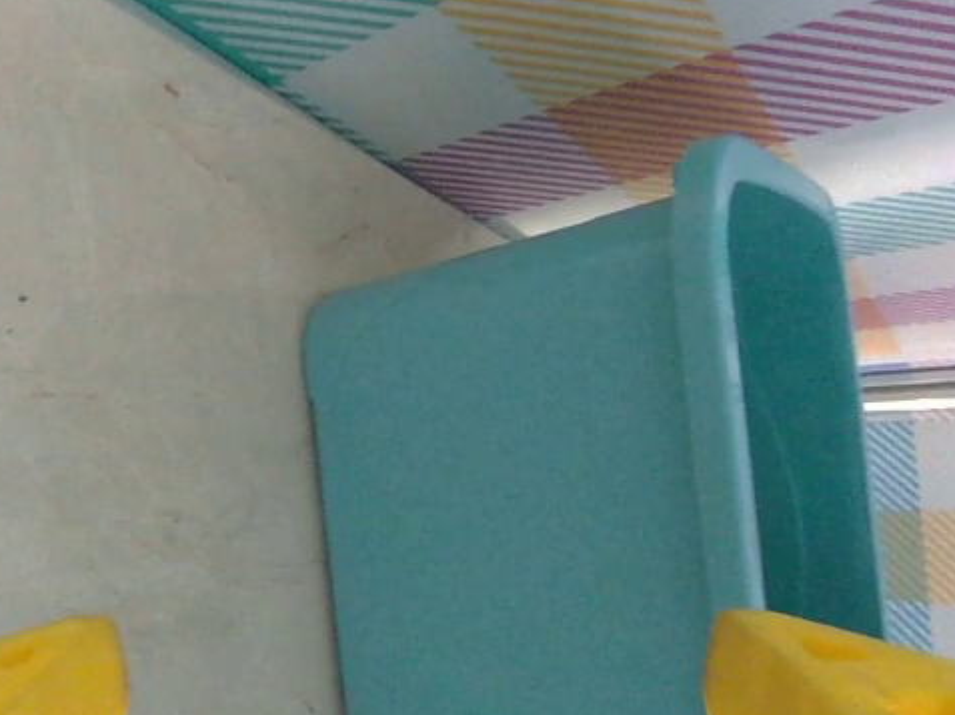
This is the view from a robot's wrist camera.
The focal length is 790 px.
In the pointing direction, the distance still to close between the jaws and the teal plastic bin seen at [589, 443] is 14.3 centimeters.
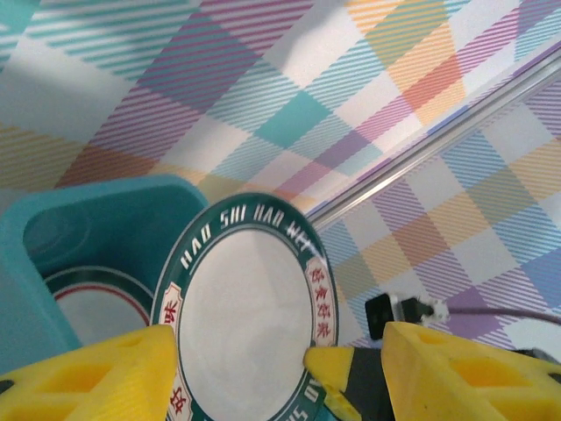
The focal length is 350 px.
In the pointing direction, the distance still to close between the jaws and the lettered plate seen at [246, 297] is 13.1 centimeters.
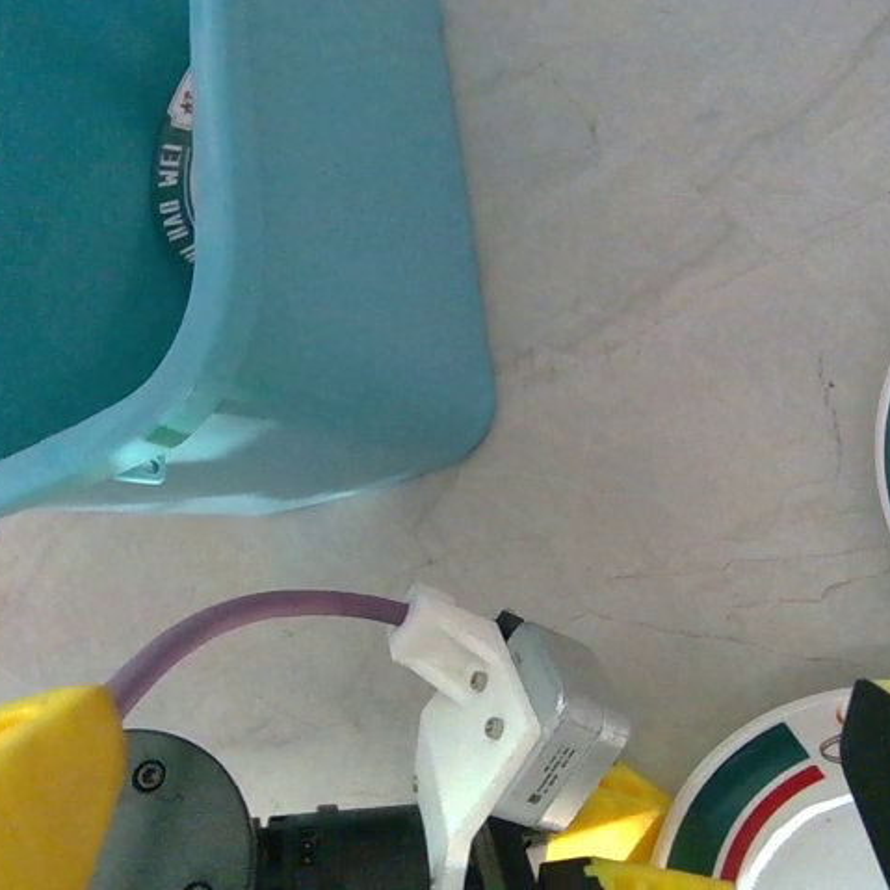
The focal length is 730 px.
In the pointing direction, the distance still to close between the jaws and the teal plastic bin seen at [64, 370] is 26.9 centimeters.
